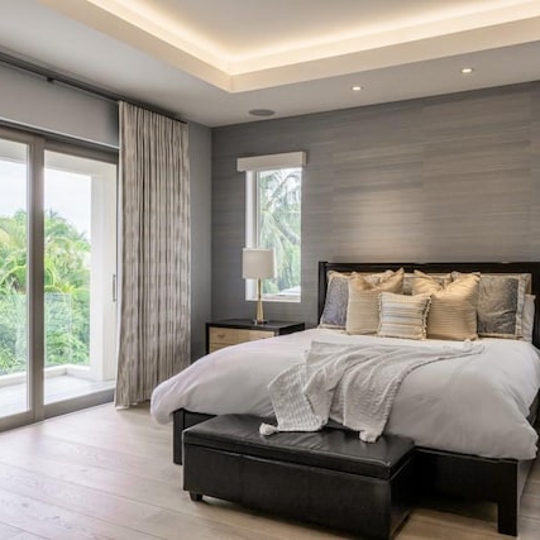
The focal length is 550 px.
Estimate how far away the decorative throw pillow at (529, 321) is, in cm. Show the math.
Endpoints: (530, 294), (526, 341)
Real size ~ 35.1 cm
Size in pixels = sqrt((530 - 526)**2 + (341 - 294)**2) = 47 px
Depth = focal length * real size / size in pixels = 550 * 35.1 / 47 = 410.7 cm
